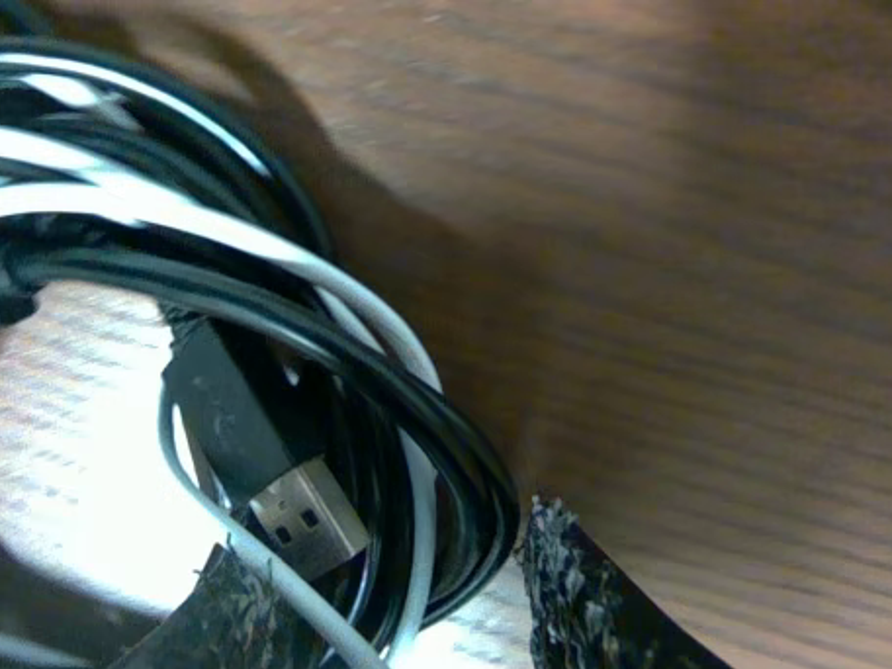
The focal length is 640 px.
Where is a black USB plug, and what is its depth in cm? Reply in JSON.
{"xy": [247, 421], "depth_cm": 8.6}
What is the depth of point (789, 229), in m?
0.09
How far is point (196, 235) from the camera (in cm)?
8.2
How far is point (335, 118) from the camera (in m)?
0.09
